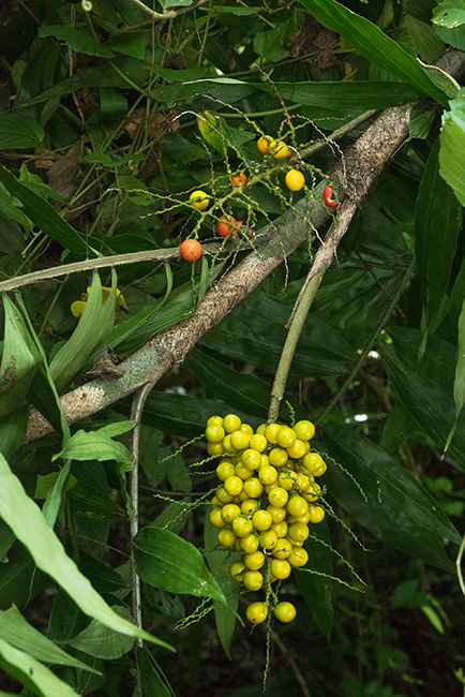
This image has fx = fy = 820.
What gripper opening do I need for the palm fruit bunch near 265,500? Use m. Just the number. 0.078
What's the depth of the palm fruit bunch near 265,500 in this frame? Use m. Just the number. 0.593
What's the grasp width for the broad green leaf near 436,233? Use m. Just the number. 0.036
